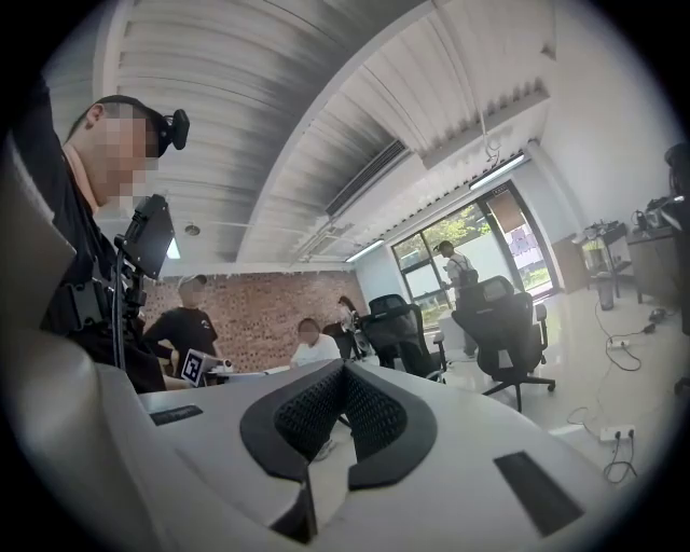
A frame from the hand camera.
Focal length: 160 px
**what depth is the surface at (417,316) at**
131.8 centimetres.

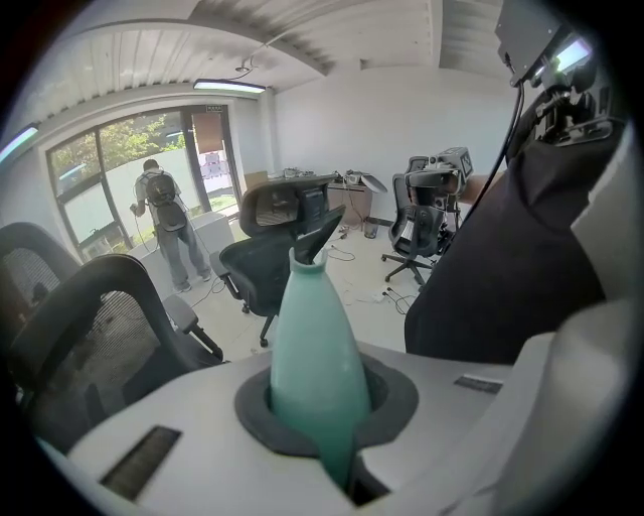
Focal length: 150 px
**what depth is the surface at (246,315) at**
149.8 centimetres.

